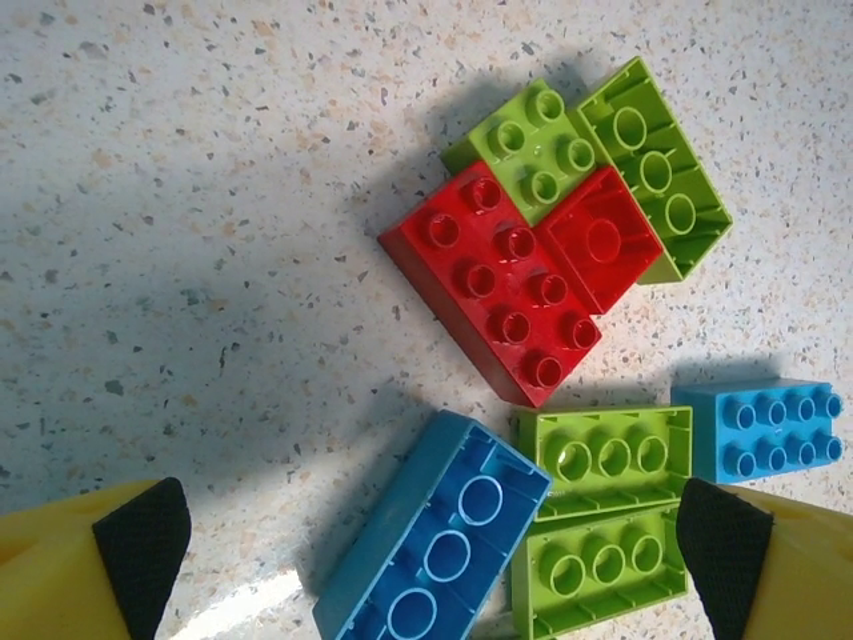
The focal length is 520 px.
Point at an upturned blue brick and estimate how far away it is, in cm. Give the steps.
Location: (440, 534)
Endpoints: (374, 514), (489, 588)
Size in the image = sqrt((489 - 374)**2 + (588 - 514)**2) = 137 px
Actual size ~ 3.5 cm
Depth = focal length * actual size / size in the image = 520 * 3.5 / 137 = 13.3 cm
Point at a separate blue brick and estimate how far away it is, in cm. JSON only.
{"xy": [760, 427], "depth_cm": 18.1}
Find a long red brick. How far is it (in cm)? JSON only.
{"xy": [500, 287], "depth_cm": 14.0}
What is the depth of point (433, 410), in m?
0.153
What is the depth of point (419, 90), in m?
0.153
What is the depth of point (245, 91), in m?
0.134
